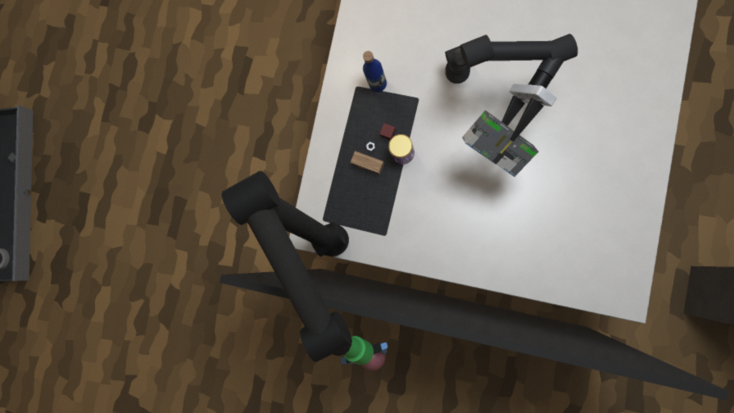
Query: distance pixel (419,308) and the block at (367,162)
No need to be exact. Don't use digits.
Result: Fifty centimetres
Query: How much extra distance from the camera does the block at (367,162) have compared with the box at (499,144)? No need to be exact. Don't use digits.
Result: Thirty-four centimetres
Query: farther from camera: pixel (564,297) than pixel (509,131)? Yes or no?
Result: Yes
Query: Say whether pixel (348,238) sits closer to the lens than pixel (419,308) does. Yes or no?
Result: No
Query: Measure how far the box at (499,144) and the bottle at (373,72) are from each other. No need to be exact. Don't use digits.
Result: Forty-seven centimetres
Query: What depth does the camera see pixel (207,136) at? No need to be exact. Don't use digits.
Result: Two hundred forty-one centimetres
